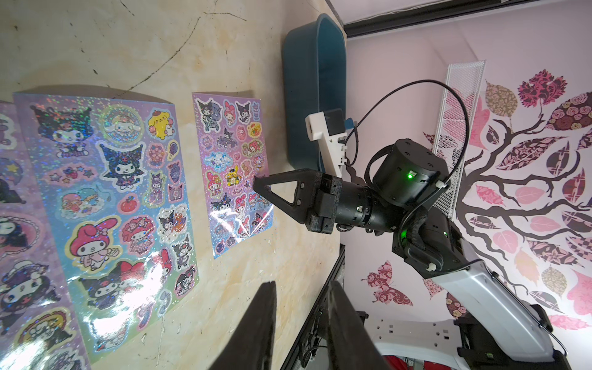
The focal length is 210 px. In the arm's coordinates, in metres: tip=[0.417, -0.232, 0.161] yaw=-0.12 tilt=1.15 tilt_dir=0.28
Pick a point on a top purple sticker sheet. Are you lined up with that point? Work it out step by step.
Top purple sticker sheet: at (233, 154)
Spot straight below the gripper: (131, 239)
Gap right in the picture ≈ 0.109 m
Gap up in the picture ≈ 0.060 m
Picture right, in the arm's axes = (cos(yaw), sin(yaw)) = (cos(-0.12), sin(-0.12)) = (0.993, -0.120)
Picture up, in the arm's axes = (-sin(yaw), cos(yaw)) = (0.120, 0.993)
Move = gap right × picture right + gap up × picture up = 0.109 × (0.993, -0.120) + 0.060 × (0.120, 0.993) = (0.115, 0.046) m
Goal = tip + move = (0.417, -0.232) + (0.115, 0.046) = (0.532, -0.186) m
Length of the move = √(0.115² + 0.046²) = 0.124 m
Lined up (within 0.02 m)? 0.124 ≥ 0.02, so no
